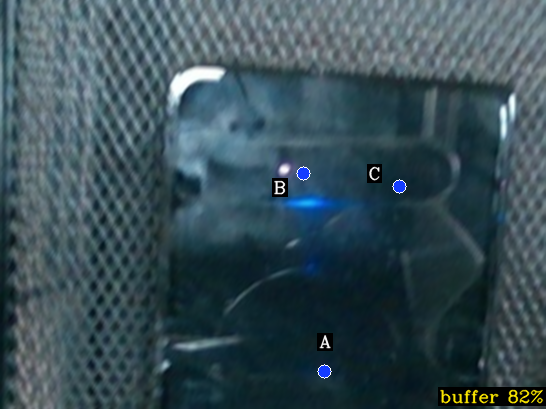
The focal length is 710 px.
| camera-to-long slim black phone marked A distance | 15 centimetres |
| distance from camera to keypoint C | 14 centimetres |
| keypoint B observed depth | 14 centimetres |
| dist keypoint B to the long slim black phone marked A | 4 centimetres |
